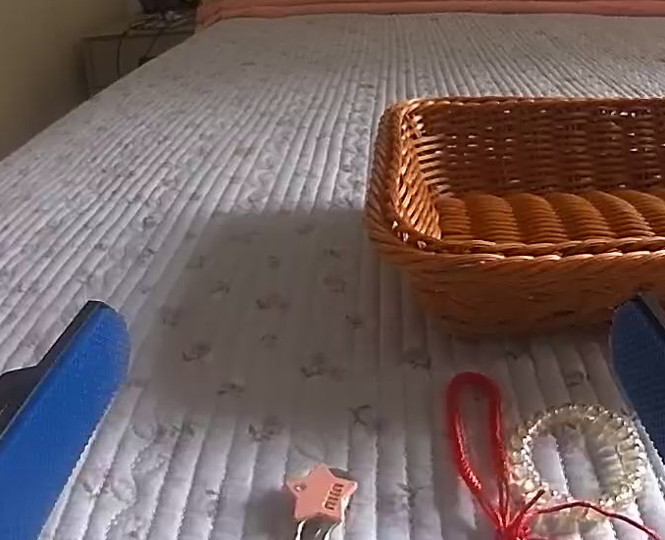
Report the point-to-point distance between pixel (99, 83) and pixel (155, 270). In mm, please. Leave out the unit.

1527

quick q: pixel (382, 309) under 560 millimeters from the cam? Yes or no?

yes

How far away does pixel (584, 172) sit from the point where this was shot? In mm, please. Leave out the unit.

351

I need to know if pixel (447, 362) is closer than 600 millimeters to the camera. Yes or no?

yes

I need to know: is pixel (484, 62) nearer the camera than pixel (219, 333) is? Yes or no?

no

